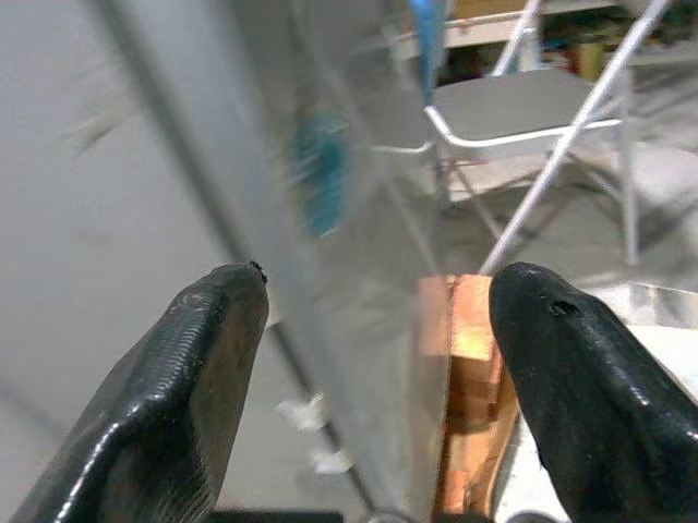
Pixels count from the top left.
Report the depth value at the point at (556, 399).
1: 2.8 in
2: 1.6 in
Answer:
1: 2.8 in
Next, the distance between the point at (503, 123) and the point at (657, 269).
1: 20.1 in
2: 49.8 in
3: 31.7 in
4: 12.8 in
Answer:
1: 20.1 in
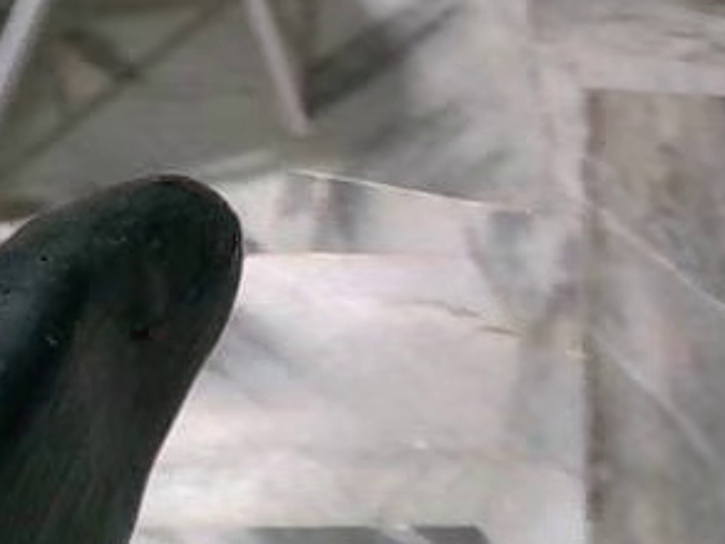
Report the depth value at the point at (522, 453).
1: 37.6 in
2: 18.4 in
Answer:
1: 37.6 in
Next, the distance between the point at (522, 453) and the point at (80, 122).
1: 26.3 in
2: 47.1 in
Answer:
1: 26.3 in
